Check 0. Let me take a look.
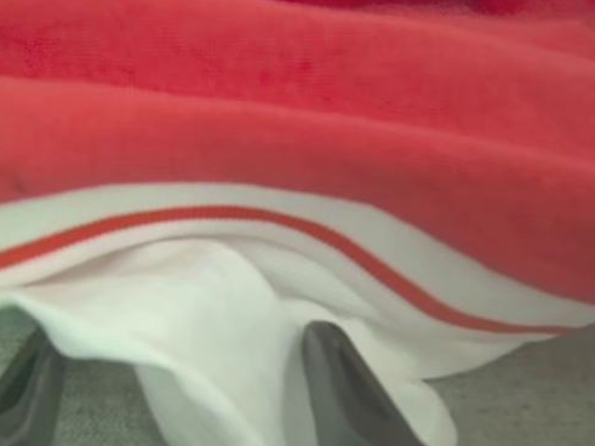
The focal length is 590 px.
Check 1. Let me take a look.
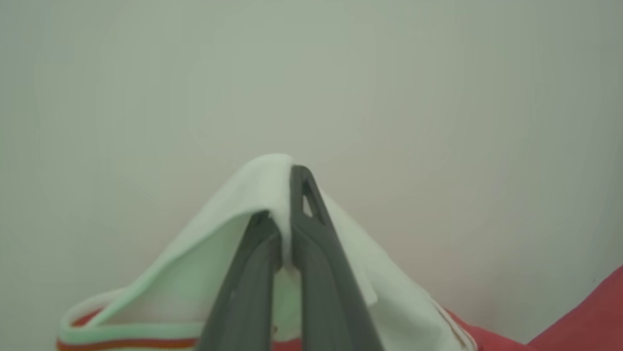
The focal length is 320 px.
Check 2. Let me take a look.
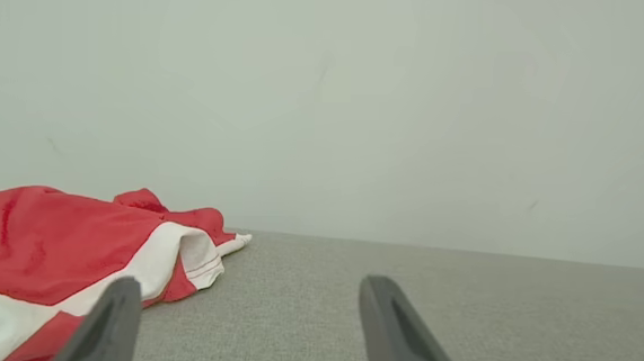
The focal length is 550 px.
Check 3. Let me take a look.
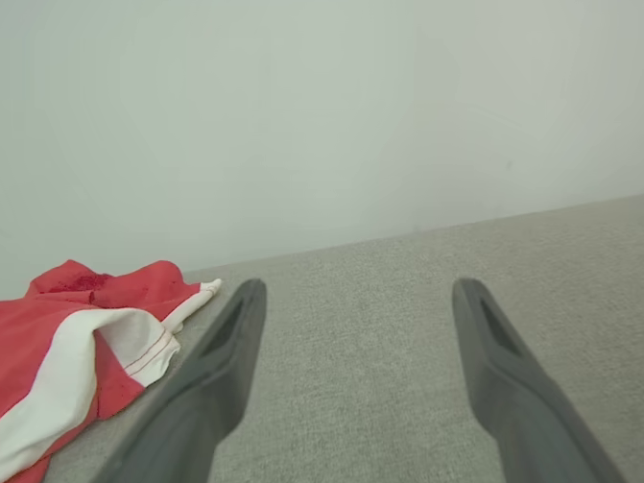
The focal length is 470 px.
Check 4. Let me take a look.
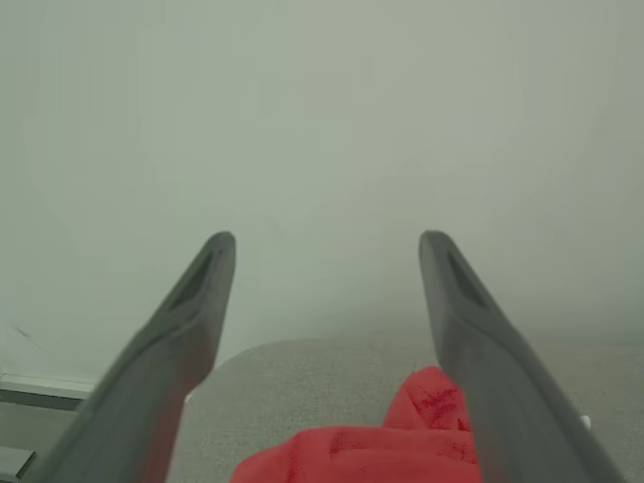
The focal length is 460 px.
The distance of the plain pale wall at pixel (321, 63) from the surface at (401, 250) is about 20.4 cm.
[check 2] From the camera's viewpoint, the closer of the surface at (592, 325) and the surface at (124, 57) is the surface at (592, 325).
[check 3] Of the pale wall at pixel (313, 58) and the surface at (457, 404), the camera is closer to the surface at (457, 404).
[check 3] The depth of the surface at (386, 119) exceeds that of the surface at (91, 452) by 30.8 cm.
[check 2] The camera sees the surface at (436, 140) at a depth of 66.4 cm.
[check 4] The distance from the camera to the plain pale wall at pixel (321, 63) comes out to 41.4 cm.
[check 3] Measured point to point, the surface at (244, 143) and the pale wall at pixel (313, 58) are 11.3 cm apart.
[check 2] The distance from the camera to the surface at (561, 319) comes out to 38.8 cm.
